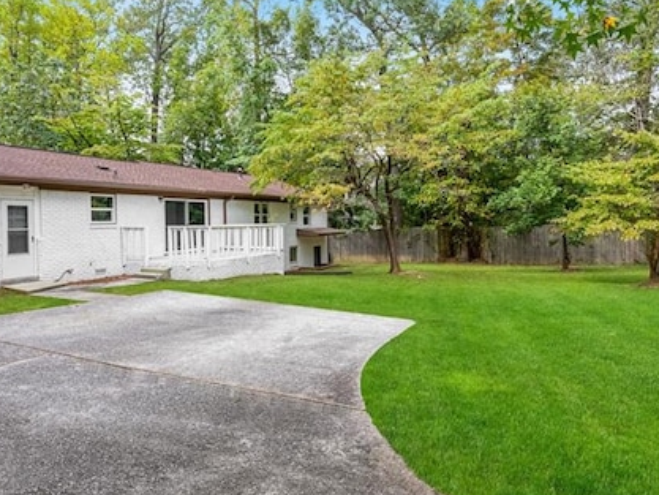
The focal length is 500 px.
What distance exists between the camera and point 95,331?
626cm

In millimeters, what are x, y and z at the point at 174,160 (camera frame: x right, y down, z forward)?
(-7718, -4370, 24773)

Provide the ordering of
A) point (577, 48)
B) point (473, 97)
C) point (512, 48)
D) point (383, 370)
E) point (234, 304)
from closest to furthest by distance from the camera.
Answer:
point (577, 48) < point (383, 370) < point (234, 304) < point (473, 97) < point (512, 48)

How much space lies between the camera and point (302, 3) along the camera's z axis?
76.5 feet

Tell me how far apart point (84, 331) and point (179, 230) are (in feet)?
24.6

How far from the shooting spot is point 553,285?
11293mm

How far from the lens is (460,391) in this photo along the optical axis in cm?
409

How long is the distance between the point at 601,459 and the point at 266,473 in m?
1.92

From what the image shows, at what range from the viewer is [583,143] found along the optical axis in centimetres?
1681

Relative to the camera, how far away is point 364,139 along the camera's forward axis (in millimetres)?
12997

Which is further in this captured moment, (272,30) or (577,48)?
(272,30)

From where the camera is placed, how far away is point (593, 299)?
29.7ft

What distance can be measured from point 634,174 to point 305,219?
1150 cm

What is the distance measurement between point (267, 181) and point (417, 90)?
4805 millimetres

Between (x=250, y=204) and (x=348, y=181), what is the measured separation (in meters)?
4.07

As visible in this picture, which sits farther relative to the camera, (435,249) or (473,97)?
(435,249)

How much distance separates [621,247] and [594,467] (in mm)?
18318

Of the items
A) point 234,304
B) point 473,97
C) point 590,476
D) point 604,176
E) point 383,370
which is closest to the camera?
point 590,476

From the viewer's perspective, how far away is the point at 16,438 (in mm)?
3210

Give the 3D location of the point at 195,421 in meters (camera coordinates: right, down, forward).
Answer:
(-0.92, 1.19, 3.51)

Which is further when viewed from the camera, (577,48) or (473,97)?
(473,97)

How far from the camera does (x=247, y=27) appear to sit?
23638mm

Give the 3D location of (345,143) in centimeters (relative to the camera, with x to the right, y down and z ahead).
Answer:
(42, -274, 1292)
